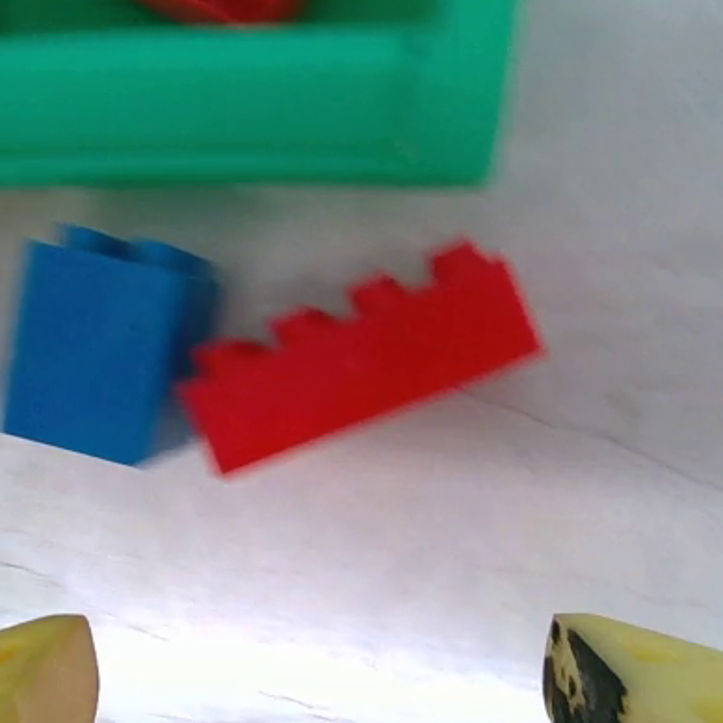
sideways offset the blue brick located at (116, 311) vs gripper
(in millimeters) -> left 38 mm
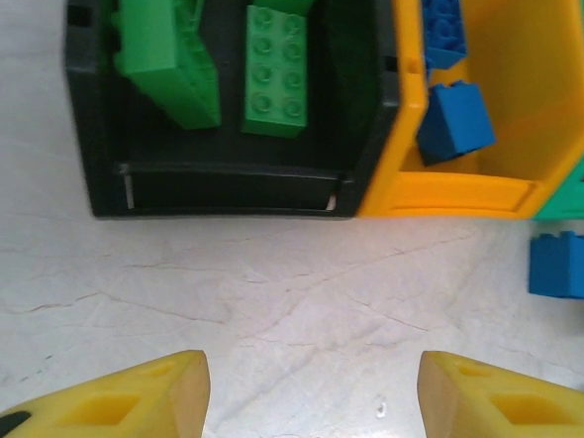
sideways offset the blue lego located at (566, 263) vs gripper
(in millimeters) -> right 166 mm
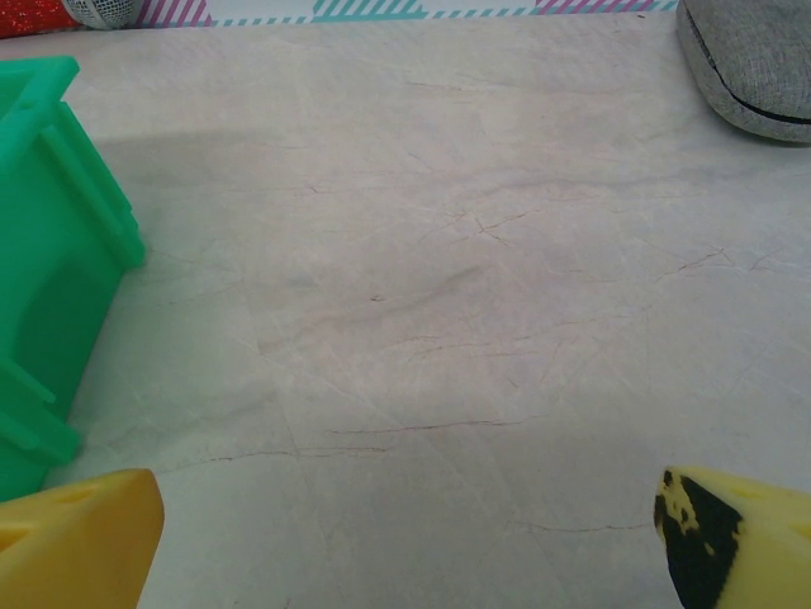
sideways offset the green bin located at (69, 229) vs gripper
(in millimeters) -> left 120 mm
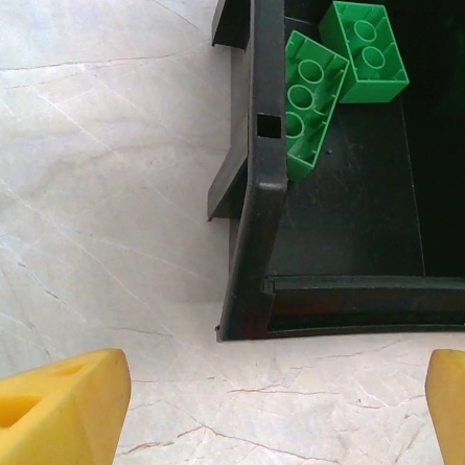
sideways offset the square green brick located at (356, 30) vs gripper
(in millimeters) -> right 42 mm
